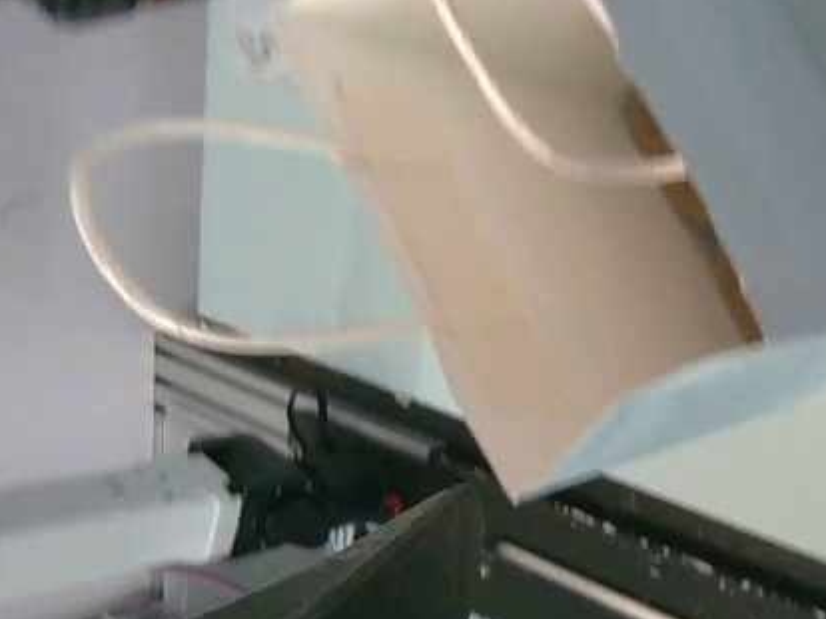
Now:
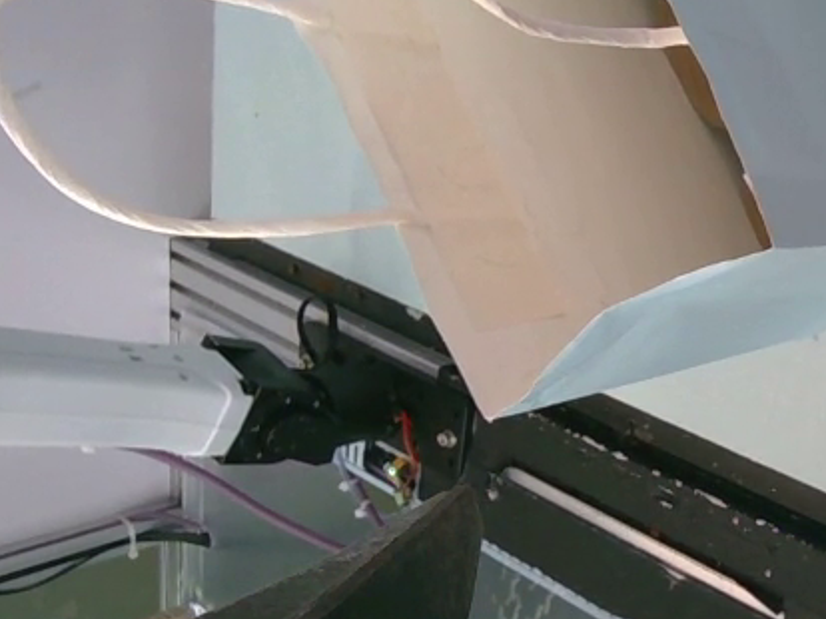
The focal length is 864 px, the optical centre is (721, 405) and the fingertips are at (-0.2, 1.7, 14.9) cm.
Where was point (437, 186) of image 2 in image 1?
[456, 293]
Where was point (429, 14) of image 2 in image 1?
[441, 139]
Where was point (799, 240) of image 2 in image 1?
[786, 333]
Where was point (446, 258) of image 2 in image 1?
[467, 357]
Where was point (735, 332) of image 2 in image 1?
[725, 414]
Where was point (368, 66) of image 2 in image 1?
[391, 189]
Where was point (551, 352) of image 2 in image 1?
[566, 441]
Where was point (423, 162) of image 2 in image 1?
[443, 273]
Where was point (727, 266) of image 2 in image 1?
[722, 356]
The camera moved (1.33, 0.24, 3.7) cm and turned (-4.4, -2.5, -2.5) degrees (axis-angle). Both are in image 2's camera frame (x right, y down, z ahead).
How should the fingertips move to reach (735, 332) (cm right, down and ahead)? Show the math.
Same point in image 1: (725, 414)
Lens distortion: small
Corrected for the turn = (725, 414) rotated by (4.4, 2.5, 2.5) degrees = (764, 349)
Disparity in x = 764 - 735 = 29 px
Pixels from centre = 764 - 721 = 43 px
Depth = (focal length × move right - pixels from centre × move ahead) / disparity = (864 × 1.33 - 43 × 3.7) / 29 = (1149.12 - 159.1) / 29 = 990.02 / 29 = 34.1 cm
Right of the camera = (x - centre x) × depth / focal length = (735 - 721) × 34.1 / 864 = 0.6 cm
Down from the camera = (y - centre y) × depth / focal length = (332 - 405) × 34.1 / 864 = -2.9 cm
From the fingertips = (right, down, depth) - fingertips = (0.6, -2.9, 34.1) - (-0.2, 1.7, 14.9) = (0.8, -4.6, 19.2) cm
Would closing now pinch that exact spot? no
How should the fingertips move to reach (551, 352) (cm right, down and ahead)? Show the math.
Same point in image 1: (566, 441)
Lens distortion: small
Corrected for the turn = (566, 441) rotated by (4.4, 2.5, 2.5) degrees = (605, 369)
Disparity in x = 605 - 551 = 54 px
Pixels from centre = 605 - 721 = -116 px
Depth = (focal length × move right - pixels from centre × move ahead) / disparity = (864 × 1.33 - (-116) × 3.7) / 54 = (1149.12 - (-429.2)) / 54 = 1578.32 / 54 = 29.2 cm
Right of the camera = (x - centre x) × depth / focal length = (551 - 721) × 29.2 / 864 = -5.7 cm
Down from the camera = (y - centre y) × depth / focal length = (352 - 405) × 29.2 / 864 = -1.8 cm
From the fingertips = (right, down, depth) - fingertips = (-5.7, -1.8, 29.2) - (-0.2, 1.7, 14.9) = (-5.5, -3.5, 14.3) cm
Would closing now pinch that exact spot? no
